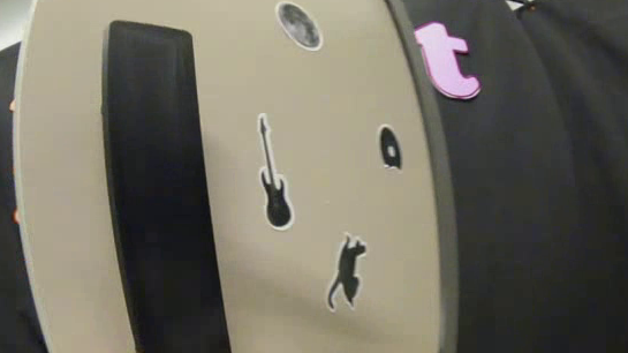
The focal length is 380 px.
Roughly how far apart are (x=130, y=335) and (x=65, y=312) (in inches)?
0.87

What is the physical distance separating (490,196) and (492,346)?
219mm

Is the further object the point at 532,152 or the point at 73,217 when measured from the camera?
the point at 532,152

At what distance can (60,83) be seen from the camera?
0.090 metres

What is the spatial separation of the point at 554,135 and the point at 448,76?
6.95 inches

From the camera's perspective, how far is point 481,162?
426 millimetres

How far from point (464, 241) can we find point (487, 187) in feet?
0.273

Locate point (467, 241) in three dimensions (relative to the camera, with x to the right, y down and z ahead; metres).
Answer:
(0.185, 0.076, 0.407)

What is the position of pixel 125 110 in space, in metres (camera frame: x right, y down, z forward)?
(-0.055, -0.026, 0.101)

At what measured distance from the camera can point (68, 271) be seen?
3.23 inches

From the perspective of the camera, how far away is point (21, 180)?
78 mm

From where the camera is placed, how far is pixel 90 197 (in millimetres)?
91

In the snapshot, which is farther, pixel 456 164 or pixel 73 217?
pixel 456 164

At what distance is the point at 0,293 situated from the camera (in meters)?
0.399

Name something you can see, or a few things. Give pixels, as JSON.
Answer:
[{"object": "light grey flat cabinet door", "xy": [279, 339]}, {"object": "long black bar handle", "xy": [164, 224]}]

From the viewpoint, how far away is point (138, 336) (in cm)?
9.0

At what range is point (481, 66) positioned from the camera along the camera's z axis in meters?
0.445
